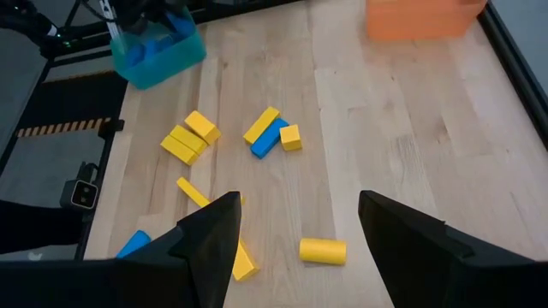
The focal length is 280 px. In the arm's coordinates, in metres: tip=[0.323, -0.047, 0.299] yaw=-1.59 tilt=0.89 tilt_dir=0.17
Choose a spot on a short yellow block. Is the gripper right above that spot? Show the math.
Short yellow block: pixel (175, 148)
Where the gripper would land: (334, 277)
Error right in the picture ≈ -0.257 m
Error up in the picture ≈ 0.217 m
Picture right, in the arm's axes = (cos(yaw), sin(yaw)) = (cos(-1.59), sin(-1.59)) = (-0.019, -1.000)
Picture up, in the arm's axes = (-sin(yaw), cos(yaw)) = (1.000, -0.019)
Move = error right * picture right + error up * picture up = -0.257 * (-0.019, -1.000) + 0.217 * (1.000, -0.019) = (0.222, 0.253) m
New position = tip + move = (0.323, -0.047) + (0.222, 0.253) = (0.545, 0.206) m
Distance to move = sqrt(0.222^2 + 0.253^2) = 0.337 m
Lined up (within 0.02 m)? 0.337 >= 0.02, so no
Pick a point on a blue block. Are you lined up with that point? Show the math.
Blue block: pixel (269, 138)
Where the gripper would land: (334, 277)
Error right in the picture ≈ -0.085 m
Error up in the picture ≈ 0.216 m
Picture right, in the arm's axes = (cos(yaw), sin(yaw)) = (cos(-1.59), sin(-1.59)) = (-0.019, -1.000)
Picture up, in the arm's axes = (-sin(yaw), cos(yaw)) = (1.000, -0.019)
Move = error right * picture right + error up * picture up = -0.085 * (-0.019, -1.000) + 0.216 * (1.000, -0.019) = (0.218, 0.081) m
New position = tip + move = (0.323, -0.047) + (0.218, 0.081) = (0.541, 0.034) m
Distance to move = sqrt(0.218^2 + 0.081^2) = 0.233 m
Lined up (within 0.02 m)? 0.233 >= 0.02, so no
